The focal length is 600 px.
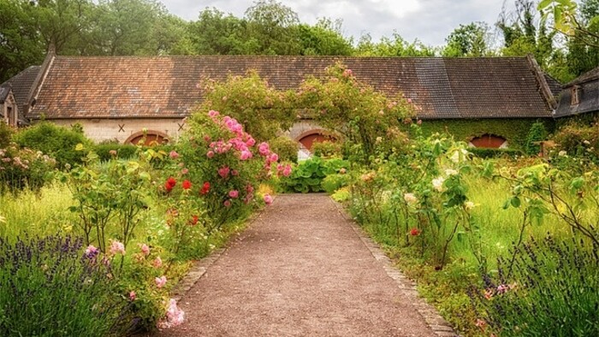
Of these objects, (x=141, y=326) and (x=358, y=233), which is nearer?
(x=141, y=326)

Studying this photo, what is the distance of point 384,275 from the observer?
23.2 feet

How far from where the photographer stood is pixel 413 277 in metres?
6.83

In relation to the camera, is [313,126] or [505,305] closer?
[505,305]

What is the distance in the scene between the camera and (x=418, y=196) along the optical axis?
7.33 metres

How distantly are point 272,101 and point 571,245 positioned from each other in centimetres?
1093

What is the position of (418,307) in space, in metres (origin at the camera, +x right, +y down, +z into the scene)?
(1.12, 1.31, 5.67)

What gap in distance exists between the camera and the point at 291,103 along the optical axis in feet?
53.4

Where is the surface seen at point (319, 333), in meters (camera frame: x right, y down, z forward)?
(0.16, 1.35, 4.95)

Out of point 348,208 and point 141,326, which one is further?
point 348,208

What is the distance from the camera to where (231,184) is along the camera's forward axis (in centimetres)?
992

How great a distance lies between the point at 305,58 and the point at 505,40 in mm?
21121

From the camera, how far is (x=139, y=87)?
29.5 m

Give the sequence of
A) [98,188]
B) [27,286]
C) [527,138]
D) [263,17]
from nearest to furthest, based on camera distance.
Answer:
[27,286] < [98,188] < [527,138] < [263,17]

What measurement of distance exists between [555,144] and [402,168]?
10.7m

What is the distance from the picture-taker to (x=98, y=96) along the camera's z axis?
29.1m

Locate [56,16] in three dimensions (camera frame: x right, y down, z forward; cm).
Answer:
(-1737, -1084, 4309)

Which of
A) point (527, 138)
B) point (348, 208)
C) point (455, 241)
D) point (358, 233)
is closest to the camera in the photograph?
point (455, 241)

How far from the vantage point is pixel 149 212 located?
905 cm

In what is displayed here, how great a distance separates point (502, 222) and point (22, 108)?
25.7 metres

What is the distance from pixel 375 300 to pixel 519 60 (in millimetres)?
28375

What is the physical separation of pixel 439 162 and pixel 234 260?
4.01 meters

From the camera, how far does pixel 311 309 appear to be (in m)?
5.65
